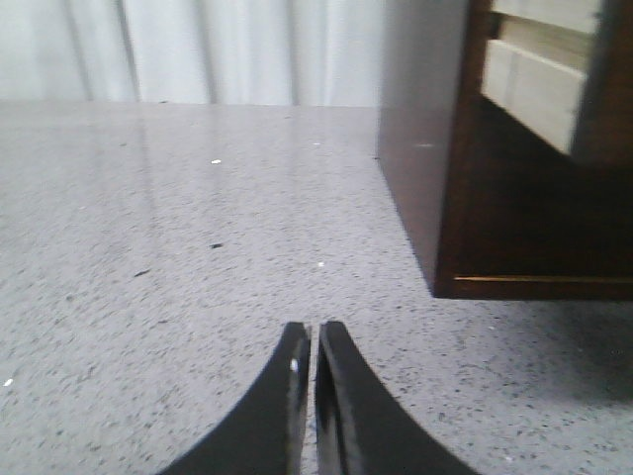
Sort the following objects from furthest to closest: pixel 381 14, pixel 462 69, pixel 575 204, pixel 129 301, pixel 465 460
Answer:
pixel 381 14 → pixel 129 301 → pixel 575 204 → pixel 462 69 → pixel 465 460

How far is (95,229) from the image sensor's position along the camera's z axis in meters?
0.361

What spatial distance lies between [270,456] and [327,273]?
0.244m

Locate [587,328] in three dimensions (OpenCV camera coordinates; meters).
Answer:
(0.143, 0.058, 0.260)

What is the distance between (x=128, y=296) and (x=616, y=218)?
27.2cm

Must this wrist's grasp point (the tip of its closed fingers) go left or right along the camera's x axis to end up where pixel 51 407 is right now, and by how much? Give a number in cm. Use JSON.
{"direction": "left", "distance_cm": 11.2}

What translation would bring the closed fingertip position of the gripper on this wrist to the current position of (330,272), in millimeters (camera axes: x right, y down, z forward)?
(9, 2, 192)

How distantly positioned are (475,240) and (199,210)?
22.0 cm

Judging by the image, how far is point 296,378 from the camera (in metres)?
0.086

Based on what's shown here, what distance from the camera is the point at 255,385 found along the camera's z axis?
0.273 feet

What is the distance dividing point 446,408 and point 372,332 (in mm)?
56

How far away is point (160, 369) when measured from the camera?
0.755ft

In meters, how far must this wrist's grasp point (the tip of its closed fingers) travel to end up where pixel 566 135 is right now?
0.105

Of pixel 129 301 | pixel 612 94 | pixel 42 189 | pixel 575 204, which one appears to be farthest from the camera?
pixel 42 189

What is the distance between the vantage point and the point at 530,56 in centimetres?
18.3

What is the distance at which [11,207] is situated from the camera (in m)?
0.394

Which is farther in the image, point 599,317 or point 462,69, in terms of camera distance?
point 599,317

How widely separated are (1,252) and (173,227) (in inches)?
4.36

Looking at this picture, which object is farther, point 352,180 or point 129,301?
point 352,180

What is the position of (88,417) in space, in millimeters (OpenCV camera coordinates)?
(-95, 83, 205)

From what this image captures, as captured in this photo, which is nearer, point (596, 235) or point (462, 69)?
point (462, 69)

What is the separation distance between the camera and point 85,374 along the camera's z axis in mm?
227

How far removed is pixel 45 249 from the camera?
33.1 centimetres

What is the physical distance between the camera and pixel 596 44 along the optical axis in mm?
138

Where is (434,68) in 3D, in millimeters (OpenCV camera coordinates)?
(66, -84, 275)

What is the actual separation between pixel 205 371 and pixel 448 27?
0.678 ft

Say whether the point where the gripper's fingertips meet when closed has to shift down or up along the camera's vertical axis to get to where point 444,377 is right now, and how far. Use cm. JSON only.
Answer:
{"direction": "down", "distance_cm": 4.1}
